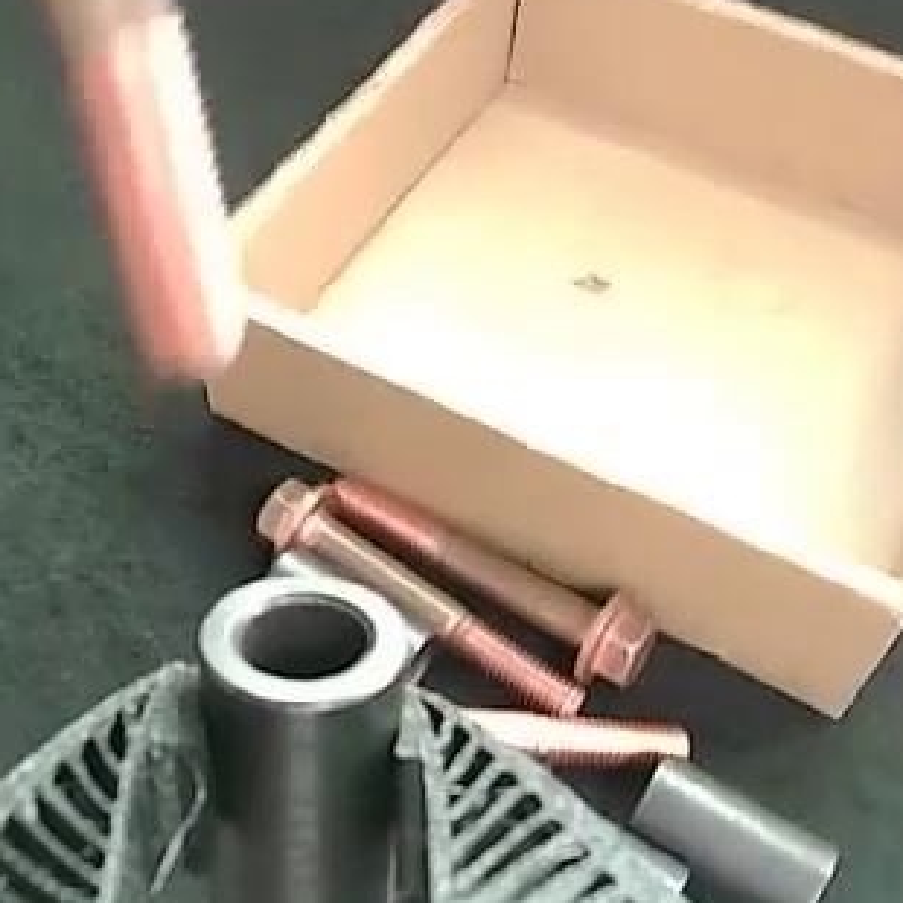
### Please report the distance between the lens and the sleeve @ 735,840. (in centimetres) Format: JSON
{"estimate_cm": 22.6}

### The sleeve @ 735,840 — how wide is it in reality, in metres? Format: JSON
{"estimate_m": 0.016}

